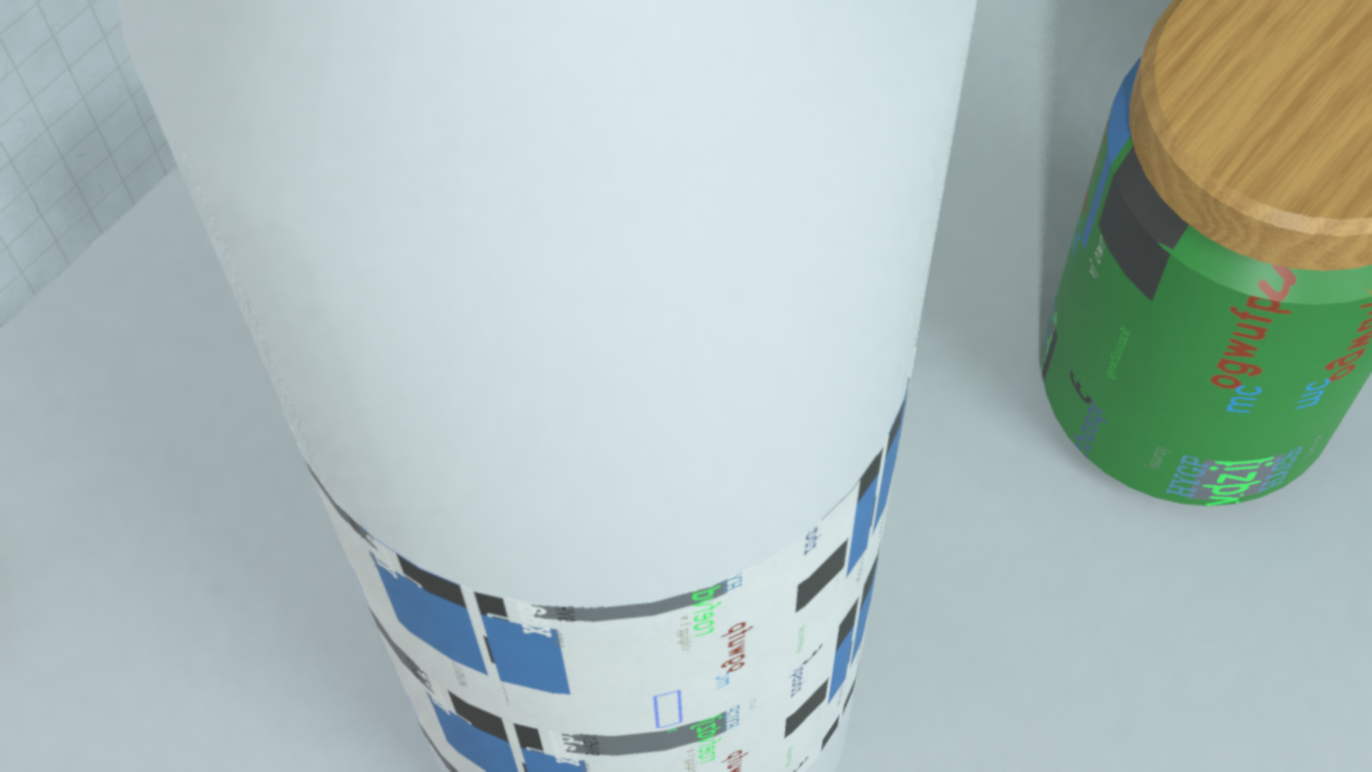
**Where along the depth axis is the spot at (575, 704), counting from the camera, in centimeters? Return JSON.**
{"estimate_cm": 27.4}

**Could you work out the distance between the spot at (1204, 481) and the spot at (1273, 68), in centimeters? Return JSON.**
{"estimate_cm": 9.9}

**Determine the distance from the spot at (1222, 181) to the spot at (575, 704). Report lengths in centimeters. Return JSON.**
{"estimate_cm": 14.3}

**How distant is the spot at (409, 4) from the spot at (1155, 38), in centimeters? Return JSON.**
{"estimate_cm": 21.2}

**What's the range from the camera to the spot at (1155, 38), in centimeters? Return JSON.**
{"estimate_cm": 34.0}

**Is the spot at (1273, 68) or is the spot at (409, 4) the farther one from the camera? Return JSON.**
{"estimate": "spot at (1273, 68)"}

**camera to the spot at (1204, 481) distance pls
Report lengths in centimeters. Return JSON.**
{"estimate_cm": 39.9}

